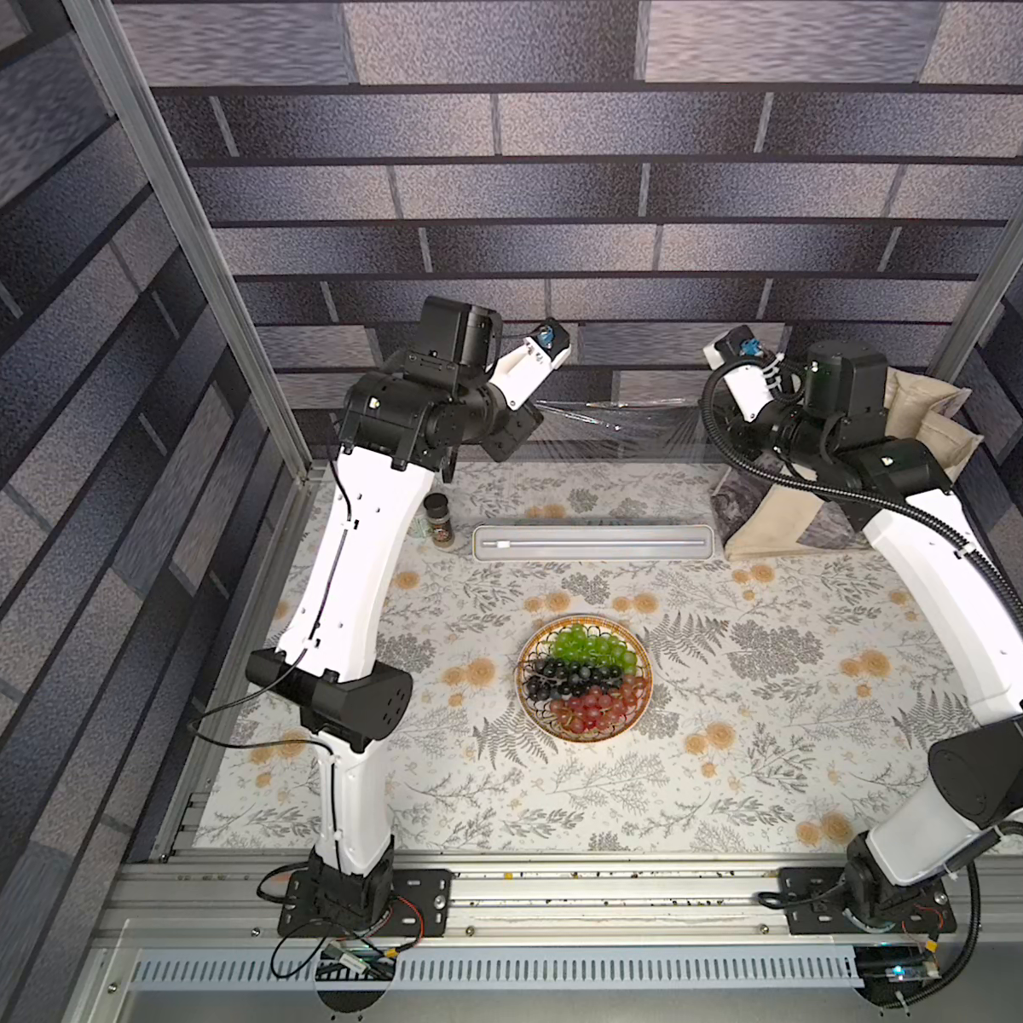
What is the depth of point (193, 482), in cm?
92.2
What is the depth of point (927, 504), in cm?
51.1
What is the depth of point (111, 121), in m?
0.753
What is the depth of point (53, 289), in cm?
66.3
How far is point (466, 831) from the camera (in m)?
0.808
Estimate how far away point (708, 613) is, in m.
1.016
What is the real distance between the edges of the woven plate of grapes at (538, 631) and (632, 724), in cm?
19.7
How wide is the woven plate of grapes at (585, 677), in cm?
19.7
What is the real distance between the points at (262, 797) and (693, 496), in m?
0.849
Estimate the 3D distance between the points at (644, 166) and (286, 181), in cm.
50.0
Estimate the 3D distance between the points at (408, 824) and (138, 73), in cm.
100.3
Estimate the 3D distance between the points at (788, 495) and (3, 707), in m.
0.995
